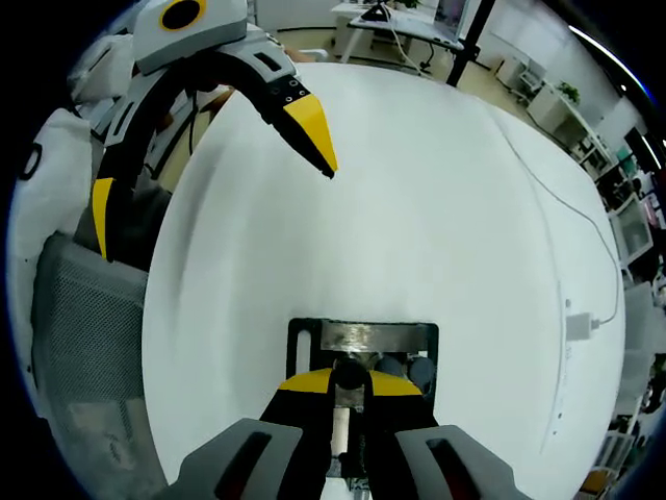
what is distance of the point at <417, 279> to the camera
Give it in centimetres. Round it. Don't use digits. twenty-one centimetres
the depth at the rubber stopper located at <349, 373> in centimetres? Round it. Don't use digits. eleven centimetres
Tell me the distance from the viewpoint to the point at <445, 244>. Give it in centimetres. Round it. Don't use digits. twenty-two centimetres
